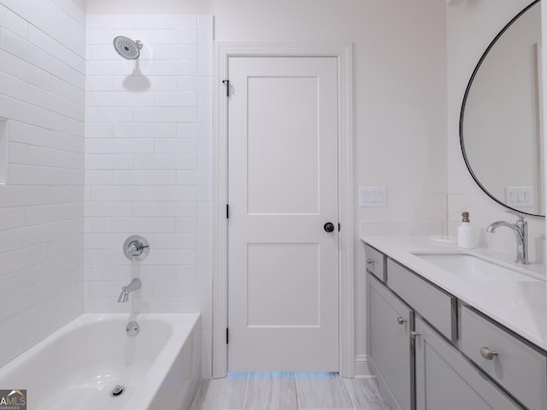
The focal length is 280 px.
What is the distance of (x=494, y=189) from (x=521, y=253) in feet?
1.28

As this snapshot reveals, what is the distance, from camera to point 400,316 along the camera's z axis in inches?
51.6

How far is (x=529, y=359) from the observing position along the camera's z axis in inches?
26.3

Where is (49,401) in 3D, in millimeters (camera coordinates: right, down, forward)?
(-1116, 981, 1373)

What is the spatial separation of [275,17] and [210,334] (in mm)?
2107

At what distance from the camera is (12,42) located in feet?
4.20

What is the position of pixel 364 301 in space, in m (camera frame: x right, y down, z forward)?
(0.60, 0.64, 1.82)

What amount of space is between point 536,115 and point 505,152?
22 centimetres

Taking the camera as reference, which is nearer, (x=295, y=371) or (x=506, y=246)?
(x=506, y=246)

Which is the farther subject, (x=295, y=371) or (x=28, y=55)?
(x=295, y=371)

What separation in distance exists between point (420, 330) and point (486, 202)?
0.87 metres

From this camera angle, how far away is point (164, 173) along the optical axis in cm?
178

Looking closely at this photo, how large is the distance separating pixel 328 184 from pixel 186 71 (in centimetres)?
118

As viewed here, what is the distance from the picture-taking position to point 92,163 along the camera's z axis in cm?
176

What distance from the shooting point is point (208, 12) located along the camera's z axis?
1.80m

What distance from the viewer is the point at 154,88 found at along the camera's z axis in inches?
69.9

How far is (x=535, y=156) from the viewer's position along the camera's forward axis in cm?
122

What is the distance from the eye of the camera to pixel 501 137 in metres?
1.42

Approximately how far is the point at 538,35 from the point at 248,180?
1.57m

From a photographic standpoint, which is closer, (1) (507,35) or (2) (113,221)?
(1) (507,35)

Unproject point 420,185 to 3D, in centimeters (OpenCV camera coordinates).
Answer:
(98, -13, 184)
